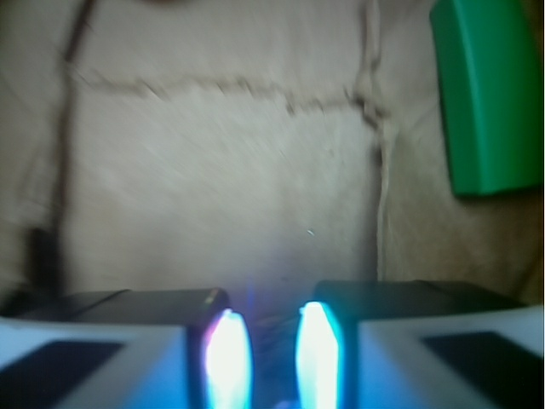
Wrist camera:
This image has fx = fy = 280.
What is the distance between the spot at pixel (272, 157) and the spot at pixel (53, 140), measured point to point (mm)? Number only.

77

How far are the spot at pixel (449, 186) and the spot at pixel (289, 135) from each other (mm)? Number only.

56

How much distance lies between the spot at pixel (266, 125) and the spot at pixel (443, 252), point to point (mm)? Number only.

72

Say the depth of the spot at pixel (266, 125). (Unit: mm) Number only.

95

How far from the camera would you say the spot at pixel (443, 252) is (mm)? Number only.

89

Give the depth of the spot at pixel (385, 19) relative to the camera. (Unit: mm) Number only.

88

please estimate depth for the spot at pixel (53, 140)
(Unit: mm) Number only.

93

